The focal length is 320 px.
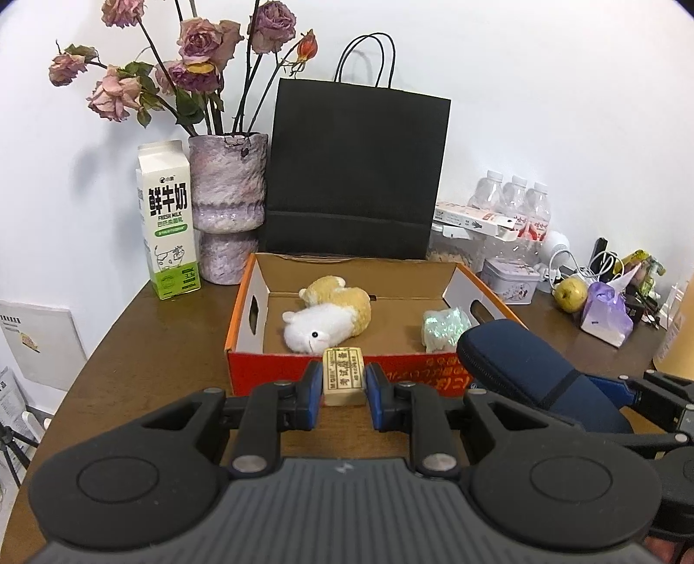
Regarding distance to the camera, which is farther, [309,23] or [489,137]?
[489,137]

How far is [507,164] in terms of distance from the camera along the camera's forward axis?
56.2 cm

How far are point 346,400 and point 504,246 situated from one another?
1.866ft

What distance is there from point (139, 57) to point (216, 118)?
0.916ft

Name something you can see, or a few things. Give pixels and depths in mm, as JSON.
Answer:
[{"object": "red cardboard box", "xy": [277, 369], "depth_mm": 270}, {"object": "small cream eraser block", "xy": [343, 375], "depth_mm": 150}, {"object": "milk carton", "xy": [167, 221], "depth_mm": 404}, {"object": "black paper bag", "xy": [356, 169], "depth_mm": 446}]

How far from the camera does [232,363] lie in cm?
26.3

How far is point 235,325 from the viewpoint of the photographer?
0.293m

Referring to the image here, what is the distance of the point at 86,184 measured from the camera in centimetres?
49.0

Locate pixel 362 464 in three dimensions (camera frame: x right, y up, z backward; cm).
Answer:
(0.4, -3.6, -6.0)

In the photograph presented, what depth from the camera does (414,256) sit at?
51.1 centimetres

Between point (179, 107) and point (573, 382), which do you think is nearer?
point (573, 382)

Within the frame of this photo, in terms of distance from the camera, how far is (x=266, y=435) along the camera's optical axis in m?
0.070

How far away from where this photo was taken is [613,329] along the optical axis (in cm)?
44.3

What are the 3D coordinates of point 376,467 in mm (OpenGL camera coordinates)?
(6, -36, -58)

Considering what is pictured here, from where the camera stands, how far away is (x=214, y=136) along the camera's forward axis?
0.385 meters

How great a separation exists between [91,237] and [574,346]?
3.181 feet

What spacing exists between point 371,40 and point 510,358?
1.804 feet
